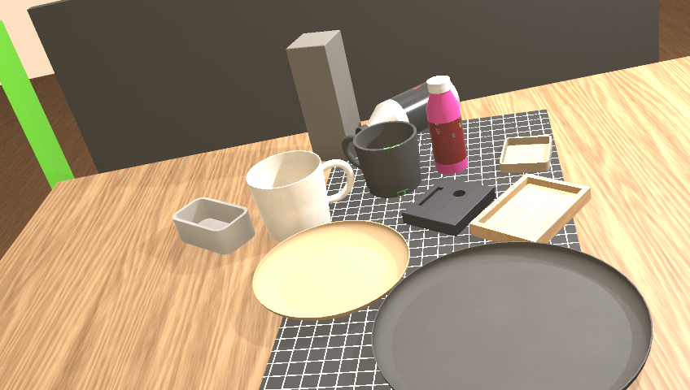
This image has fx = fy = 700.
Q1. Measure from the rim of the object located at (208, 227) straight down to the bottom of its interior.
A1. roughly 3 cm

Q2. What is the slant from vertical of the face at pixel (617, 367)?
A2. roughly 90 deg

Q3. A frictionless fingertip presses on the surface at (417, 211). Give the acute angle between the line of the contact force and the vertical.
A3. roughly 1 deg

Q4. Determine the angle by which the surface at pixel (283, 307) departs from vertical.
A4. roughly 68 deg

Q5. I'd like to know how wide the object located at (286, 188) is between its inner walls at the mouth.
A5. roughly 9 cm

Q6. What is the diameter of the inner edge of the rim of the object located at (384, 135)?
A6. roughly 8 cm

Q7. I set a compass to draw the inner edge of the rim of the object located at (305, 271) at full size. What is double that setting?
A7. roughly 18 cm

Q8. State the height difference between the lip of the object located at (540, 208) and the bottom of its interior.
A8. roughly 1 cm

